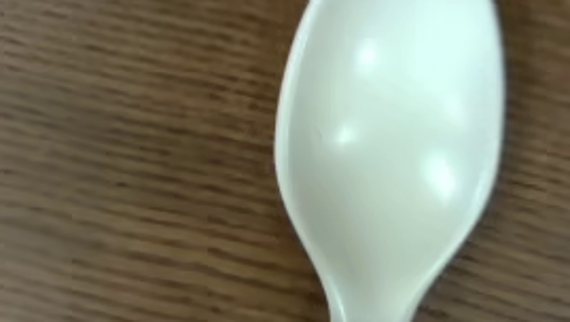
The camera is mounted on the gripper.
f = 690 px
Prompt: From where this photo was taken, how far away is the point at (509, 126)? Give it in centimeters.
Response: 10.9 centimeters

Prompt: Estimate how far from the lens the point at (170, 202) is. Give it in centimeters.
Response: 11.5 centimeters

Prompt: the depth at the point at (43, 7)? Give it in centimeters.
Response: 11.1 centimeters

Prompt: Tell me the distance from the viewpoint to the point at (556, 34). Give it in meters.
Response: 0.106 meters

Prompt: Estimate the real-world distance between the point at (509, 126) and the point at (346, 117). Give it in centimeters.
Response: 2.7 centimeters

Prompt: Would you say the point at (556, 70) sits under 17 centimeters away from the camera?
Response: yep

